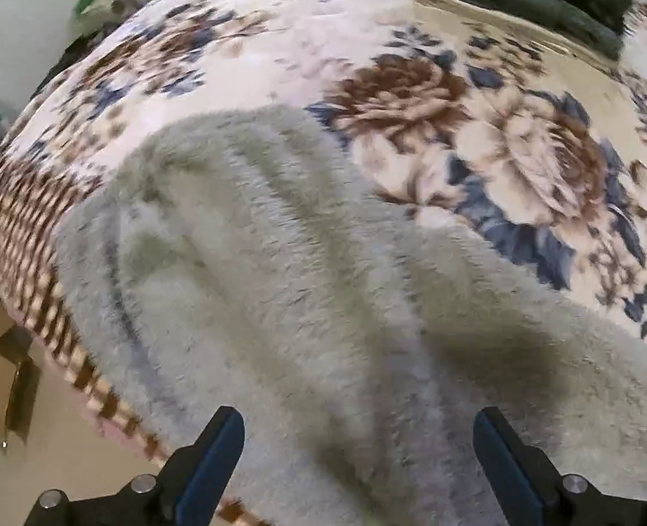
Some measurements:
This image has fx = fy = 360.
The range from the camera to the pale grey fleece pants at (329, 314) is 250 mm.
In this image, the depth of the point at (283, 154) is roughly 309 mm.
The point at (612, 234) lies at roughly 262 mm from the camera.
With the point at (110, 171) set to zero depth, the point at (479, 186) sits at -71 mm.
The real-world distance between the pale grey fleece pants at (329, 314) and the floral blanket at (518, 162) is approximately 238 mm.
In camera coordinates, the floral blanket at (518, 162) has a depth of 306 mm.
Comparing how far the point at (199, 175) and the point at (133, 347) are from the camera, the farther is the point at (199, 175).
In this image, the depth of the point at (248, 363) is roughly 242 mm.
